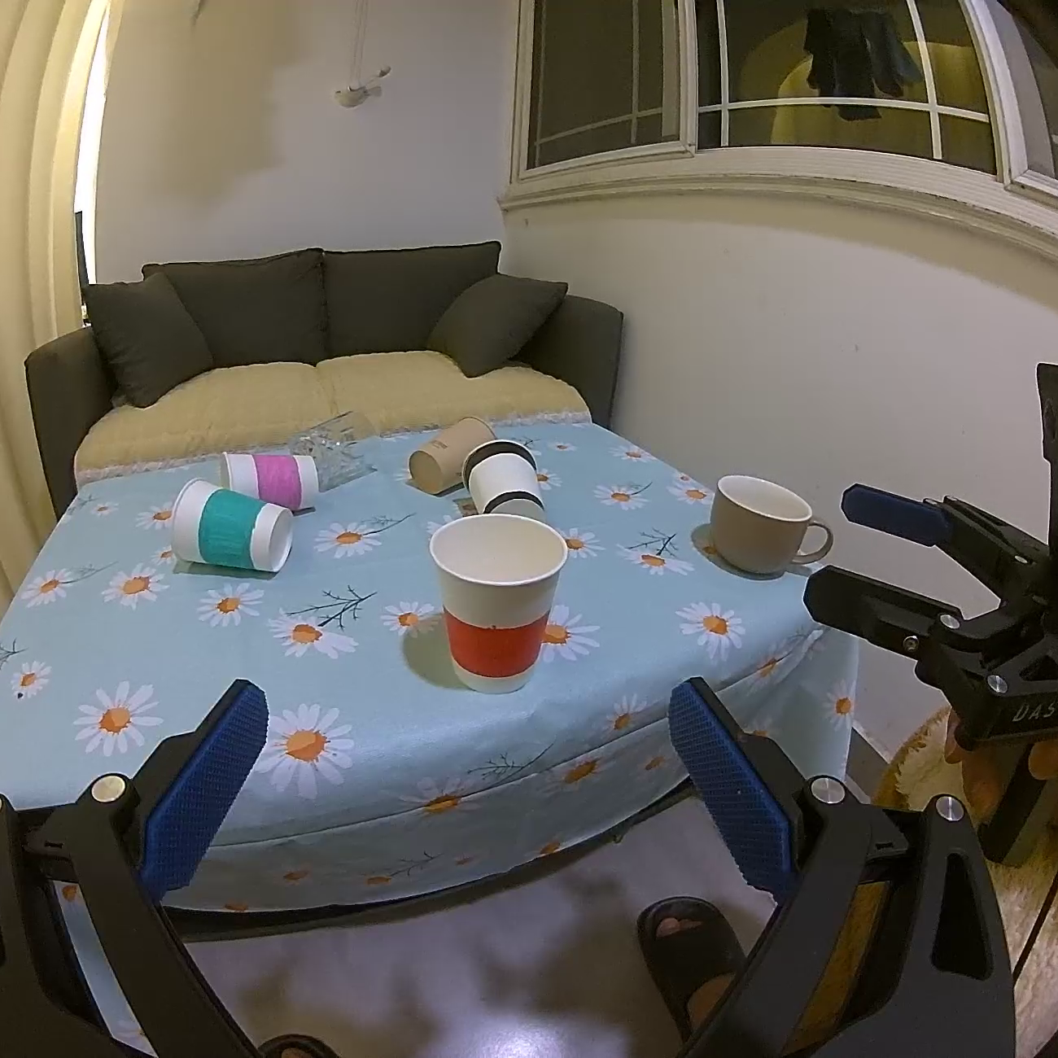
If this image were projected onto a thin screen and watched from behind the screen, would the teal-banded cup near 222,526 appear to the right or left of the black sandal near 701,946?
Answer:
right
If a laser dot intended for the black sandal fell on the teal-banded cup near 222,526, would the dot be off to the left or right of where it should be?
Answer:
left
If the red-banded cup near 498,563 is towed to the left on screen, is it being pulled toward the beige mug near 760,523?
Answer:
no
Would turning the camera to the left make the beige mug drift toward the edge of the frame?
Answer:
yes
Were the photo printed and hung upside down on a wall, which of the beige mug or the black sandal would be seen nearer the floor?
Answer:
the beige mug
